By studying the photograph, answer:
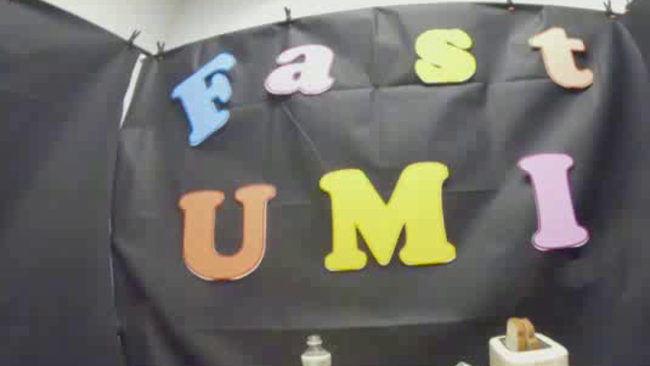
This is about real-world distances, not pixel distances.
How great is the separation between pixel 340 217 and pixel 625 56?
1.168 metres

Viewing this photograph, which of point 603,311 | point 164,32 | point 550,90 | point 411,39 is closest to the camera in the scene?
point 603,311

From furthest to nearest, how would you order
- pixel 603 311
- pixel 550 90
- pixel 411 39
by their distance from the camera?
1. pixel 411 39
2. pixel 550 90
3. pixel 603 311

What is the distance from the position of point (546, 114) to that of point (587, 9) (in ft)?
2.117

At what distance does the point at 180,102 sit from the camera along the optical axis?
4.405 ft

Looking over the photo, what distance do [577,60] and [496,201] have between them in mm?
669

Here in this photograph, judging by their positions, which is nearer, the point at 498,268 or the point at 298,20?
the point at 498,268

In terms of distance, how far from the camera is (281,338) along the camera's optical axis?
1.000m

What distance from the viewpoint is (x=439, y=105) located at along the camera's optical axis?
1.120 m

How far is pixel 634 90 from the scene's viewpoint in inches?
38.37

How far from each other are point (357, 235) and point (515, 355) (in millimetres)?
576

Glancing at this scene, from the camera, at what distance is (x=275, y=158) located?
1.178 metres

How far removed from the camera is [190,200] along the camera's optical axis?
3.916ft

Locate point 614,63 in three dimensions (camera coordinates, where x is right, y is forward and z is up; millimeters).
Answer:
(913, 1010, 535)

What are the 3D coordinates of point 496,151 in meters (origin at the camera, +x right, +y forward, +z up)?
(0.476, 1.040, 0.117)

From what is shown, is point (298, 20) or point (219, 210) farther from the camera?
point (298, 20)

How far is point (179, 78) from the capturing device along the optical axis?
1.382 meters

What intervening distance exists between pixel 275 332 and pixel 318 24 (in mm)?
1171

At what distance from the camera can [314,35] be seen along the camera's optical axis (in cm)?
131.3

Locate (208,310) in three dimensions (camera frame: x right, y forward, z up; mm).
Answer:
(-363, 1067, -402)

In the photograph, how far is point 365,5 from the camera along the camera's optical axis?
1.347 m

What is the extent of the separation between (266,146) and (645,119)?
1.206 m

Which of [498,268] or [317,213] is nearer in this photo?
[498,268]
